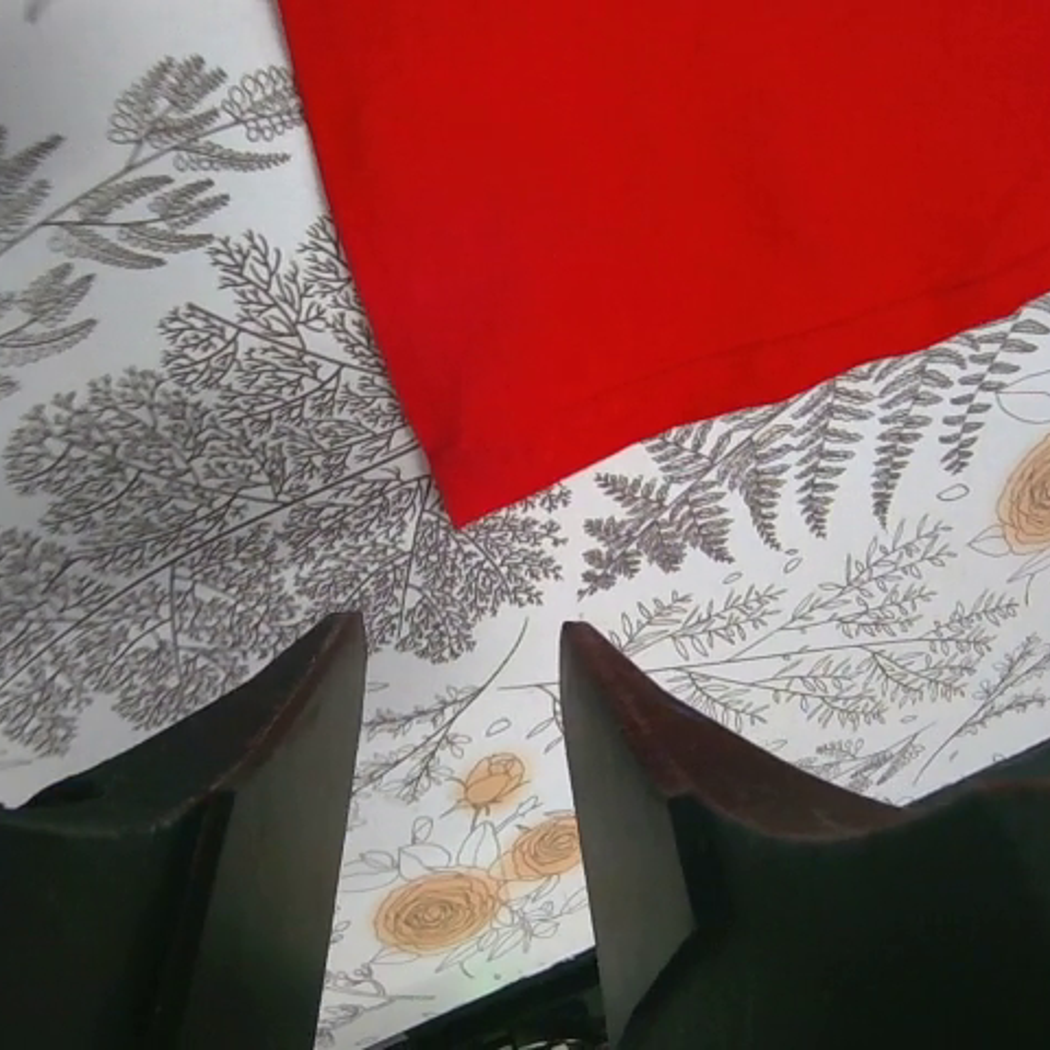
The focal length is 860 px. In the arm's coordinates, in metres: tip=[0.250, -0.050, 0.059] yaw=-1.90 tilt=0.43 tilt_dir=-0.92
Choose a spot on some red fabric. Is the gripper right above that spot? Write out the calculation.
Red fabric: pixel (626, 219)
Where the gripper would land: (410, 520)
Gap right in the picture: about 0.043 m
Gap up in the picture: about 0.061 m
Picture right, in the arm's axes = (cos(yaw), sin(yaw)) = (cos(-1.90), sin(-1.90)) = (-0.323, -0.946)
Picture up, in the arm's axes = (-sin(yaw), cos(yaw)) = (0.946, -0.323)
Move = gap right * picture right + gap up * picture up = 0.043 * (-0.323, -0.946) + 0.061 * (0.946, -0.323) = (0.044, -0.060) m
Target = tip + move = (0.250, -0.050) + (0.044, -0.060) = (0.294, -0.110) m
Distance to move = sqrt(0.044^2 + (-0.060)^2) = 0.074 m
Lined up (within 0.02 m)? 0.074 >= 0.02, so no
